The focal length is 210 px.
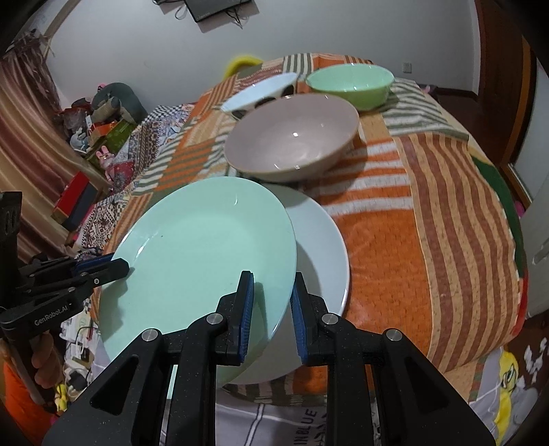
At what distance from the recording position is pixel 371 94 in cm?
22.2

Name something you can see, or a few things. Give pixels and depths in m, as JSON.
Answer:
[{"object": "white plate", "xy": [323, 240], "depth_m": 0.175}, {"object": "green plate", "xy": [206, 247], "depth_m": 0.156}]

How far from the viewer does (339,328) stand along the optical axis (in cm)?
7.0

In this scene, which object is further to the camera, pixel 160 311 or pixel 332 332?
pixel 160 311

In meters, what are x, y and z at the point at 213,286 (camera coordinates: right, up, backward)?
(-0.037, -0.040, -0.136)

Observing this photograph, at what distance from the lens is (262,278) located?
125 millimetres

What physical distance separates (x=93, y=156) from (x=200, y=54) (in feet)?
3.739

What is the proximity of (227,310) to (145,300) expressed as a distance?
103mm

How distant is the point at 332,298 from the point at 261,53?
1.599m

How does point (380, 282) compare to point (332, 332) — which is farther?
point (380, 282)

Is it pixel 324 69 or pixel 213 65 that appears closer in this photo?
pixel 324 69

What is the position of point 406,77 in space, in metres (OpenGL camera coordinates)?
(1.111, 1.212, -1.108)

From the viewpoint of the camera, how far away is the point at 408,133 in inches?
7.85

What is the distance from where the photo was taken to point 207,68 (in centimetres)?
118.5

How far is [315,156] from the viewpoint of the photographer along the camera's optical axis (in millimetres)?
238

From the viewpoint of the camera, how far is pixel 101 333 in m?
0.122

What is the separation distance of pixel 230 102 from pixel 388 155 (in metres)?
0.295

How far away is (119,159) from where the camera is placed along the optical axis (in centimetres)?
84.0
